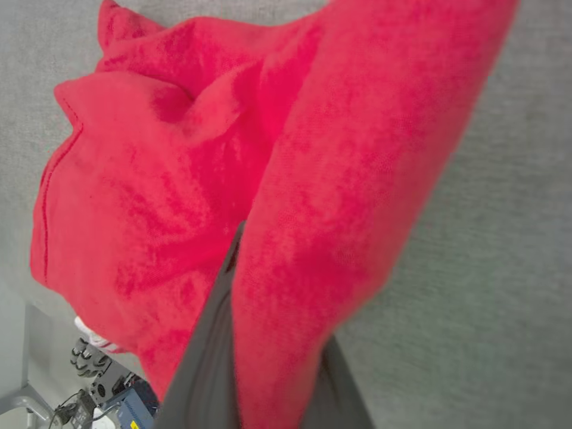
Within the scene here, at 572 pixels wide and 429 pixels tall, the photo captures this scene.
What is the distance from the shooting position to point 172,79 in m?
0.14

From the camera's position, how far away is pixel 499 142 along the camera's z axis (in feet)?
0.34

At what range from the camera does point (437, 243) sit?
0.375 feet

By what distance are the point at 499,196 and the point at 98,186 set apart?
0.17 meters

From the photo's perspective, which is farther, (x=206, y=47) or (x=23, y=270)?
(x=23, y=270)

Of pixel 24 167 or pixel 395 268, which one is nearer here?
pixel 395 268

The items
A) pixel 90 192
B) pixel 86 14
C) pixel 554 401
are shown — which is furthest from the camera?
pixel 86 14

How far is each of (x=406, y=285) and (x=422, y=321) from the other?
1.5cm

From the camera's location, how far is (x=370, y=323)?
12.8cm

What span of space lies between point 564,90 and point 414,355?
10.7cm

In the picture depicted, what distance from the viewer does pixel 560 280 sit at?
10.2 centimetres

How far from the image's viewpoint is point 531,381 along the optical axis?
10.9 centimetres

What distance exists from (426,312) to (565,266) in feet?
0.15

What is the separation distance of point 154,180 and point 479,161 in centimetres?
12.8

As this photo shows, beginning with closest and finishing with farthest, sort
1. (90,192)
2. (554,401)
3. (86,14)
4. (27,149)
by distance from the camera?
(554,401) → (90,192) → (86,14) → (27,149)

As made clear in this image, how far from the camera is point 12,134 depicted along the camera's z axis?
0.763ft

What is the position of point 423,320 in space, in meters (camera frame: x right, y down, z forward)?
(0.054, 0.042, 0.120)

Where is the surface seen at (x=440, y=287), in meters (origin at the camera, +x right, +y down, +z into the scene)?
(0.058, 0.028, 0.116)

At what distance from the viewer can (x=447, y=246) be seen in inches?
4.46

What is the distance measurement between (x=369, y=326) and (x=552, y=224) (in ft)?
0.24

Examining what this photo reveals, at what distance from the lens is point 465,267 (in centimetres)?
11.2

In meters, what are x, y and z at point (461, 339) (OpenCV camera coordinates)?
(0.066, 0.048, 0.116)
